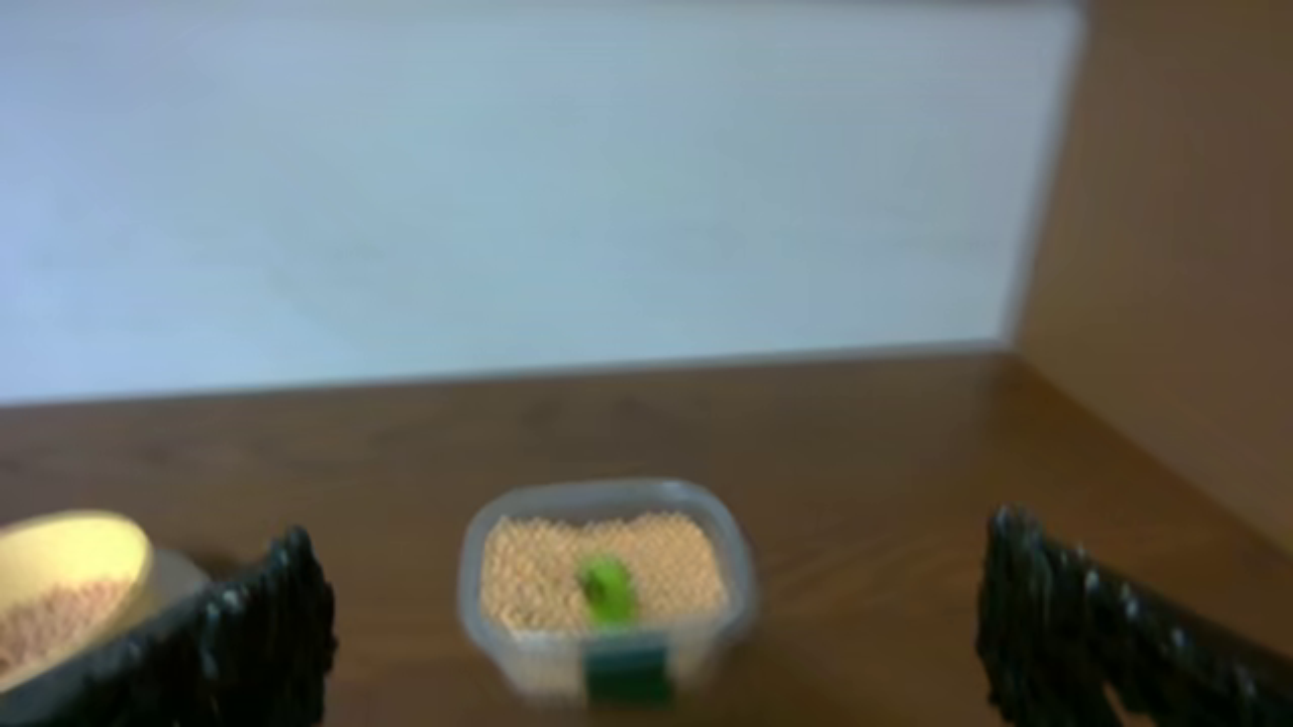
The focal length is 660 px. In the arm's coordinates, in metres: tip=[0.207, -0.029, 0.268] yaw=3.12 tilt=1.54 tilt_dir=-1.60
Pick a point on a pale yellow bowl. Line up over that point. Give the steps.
Pale yellow bowl: at (65, 548)
Going straight down, the gripper lands: below the picture
Offset right in the picture ≈ -0.331 m
Offset up in the picture ≈ 0.216 m
Picture right, in the arm's axes = (cos(yaw), sin(yaw)) = (cos(3.12), sin(3.12)) = (-1.000, 0.022)
Picture up, in the arm's axes = (-sin(yaw), cos(yaw)) = (-0.022, -1.000)
Move = offset right × picture right + offset up × picture up = -0.331 × (-1.000, 0.022) + 0.216 × (-0.022, -1.000) = (0.326, -0.223) m
Goal = tip + move = (0.207, -0.029) + (0.326, -0.223) = (0.533, -0.252) m
Distance to move = √(0.326² + (-0.223)²) = 0.395 m
Lined up already (within 0.02 m)? 0.395 ≥ 0.02, so no
